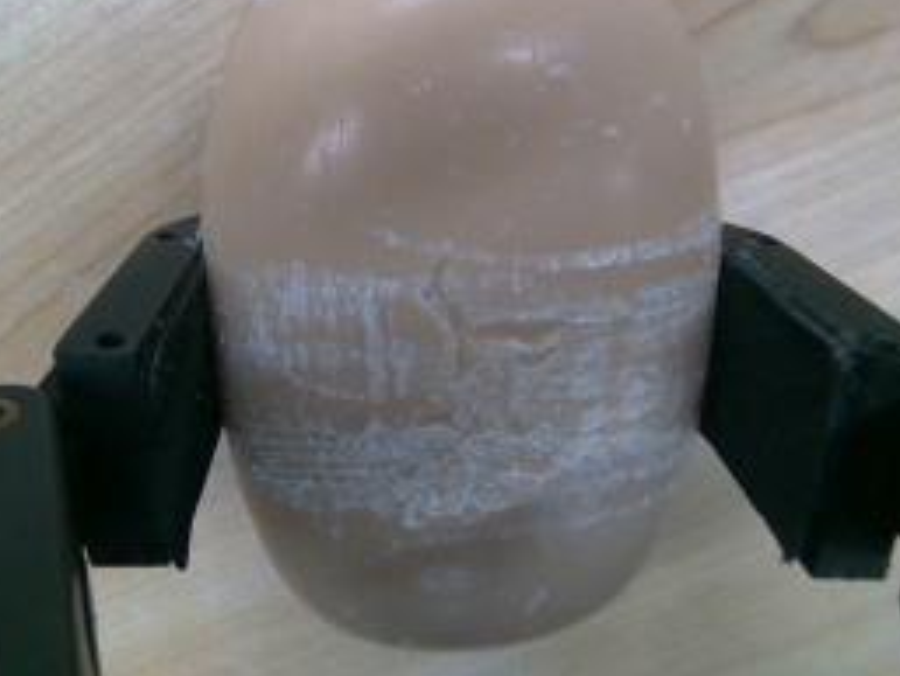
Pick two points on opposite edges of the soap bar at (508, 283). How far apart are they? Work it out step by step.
Actual size ≈ 4.8 cm
Endpoints: (211, 283), (712, 283)
Apparent size = 712 − 211 = 501 px
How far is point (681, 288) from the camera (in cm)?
7.0
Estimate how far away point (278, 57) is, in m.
0.064
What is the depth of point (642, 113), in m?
0.064
